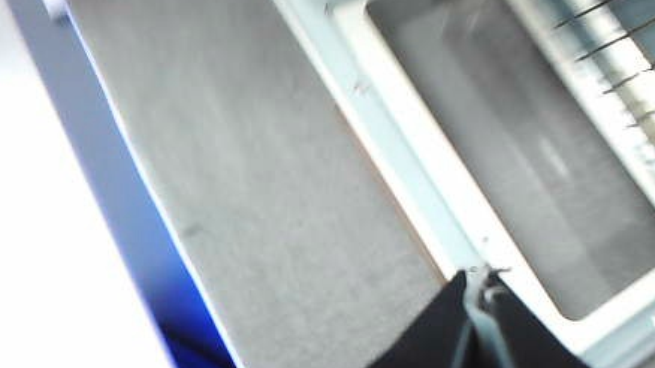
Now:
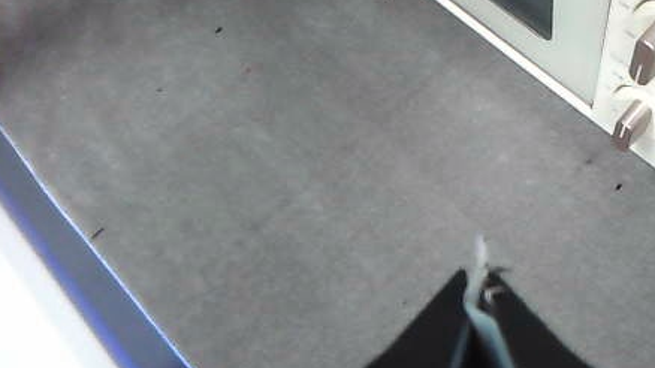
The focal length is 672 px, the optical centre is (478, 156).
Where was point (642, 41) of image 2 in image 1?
out of view
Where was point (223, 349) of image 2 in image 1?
out of view
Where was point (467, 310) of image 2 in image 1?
on the gripper
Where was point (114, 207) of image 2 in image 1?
[217, 206]
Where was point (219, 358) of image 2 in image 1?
out of view
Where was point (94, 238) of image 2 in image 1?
[186, 236]
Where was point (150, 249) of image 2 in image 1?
[250, 268]
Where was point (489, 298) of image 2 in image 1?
on the gripper
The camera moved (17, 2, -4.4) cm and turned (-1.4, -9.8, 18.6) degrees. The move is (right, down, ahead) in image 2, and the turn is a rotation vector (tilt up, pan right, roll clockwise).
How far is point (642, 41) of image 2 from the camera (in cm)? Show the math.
Match in image 1: out of view, so can't triangulate
Depth ≈ 26.7 cm
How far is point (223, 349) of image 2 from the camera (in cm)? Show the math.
Match in image 1: out of view, so can't triangulate
Depth ≈ 39.8 cm
